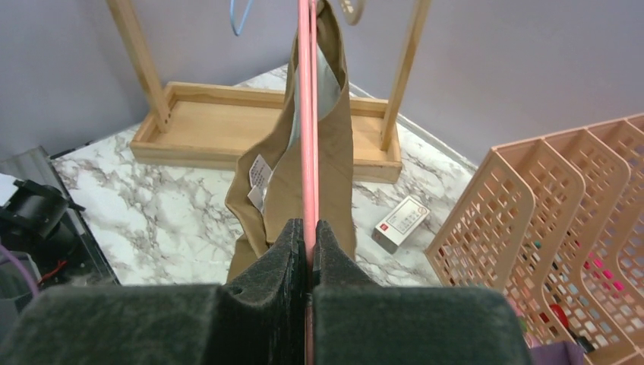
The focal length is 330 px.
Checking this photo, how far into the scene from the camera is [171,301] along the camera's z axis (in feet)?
0.108

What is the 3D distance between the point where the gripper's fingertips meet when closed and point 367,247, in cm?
49.1

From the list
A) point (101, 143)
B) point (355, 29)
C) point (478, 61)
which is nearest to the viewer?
point (478, 61)

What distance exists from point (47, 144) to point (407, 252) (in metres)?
0.805

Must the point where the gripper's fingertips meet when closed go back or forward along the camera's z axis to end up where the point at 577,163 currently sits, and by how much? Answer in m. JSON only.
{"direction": "forward", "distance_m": 0.326}

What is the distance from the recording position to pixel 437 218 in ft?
2.219

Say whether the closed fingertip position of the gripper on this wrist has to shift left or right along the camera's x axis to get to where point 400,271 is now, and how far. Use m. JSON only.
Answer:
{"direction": "right", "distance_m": 0.144}

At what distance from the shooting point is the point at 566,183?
416mm

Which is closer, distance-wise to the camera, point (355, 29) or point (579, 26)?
point (579, 26)

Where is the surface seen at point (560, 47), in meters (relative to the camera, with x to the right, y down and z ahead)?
(0.402, -0.232, 0.552)

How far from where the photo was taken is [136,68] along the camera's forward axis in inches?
25.58

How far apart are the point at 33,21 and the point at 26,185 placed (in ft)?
1.064

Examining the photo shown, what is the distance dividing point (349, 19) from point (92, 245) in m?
0.569

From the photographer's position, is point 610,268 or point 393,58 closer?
point 610,268

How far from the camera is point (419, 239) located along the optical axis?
64.0 centimetres

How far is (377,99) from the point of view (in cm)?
84.3

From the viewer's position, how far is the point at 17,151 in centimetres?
69.0

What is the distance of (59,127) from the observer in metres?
0.716

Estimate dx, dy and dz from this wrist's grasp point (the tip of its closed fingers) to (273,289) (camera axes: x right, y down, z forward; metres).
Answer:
(-0.006, 0.005, -0.076)

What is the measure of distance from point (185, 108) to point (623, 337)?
95.3 cm

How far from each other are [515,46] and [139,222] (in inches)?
30.55

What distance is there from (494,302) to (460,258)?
542mm

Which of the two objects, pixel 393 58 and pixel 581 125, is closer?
pixel 581 125

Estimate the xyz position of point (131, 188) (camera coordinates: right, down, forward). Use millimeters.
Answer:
(-392, 9, 668)

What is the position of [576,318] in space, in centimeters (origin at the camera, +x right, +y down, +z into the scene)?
(40.9, 21.8, 52.8)

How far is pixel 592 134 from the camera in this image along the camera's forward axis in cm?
44.9

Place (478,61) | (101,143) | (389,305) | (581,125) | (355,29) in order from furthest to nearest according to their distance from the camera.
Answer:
(355,29) > (101,143) > (478,61) > (581,125) > (389,305)
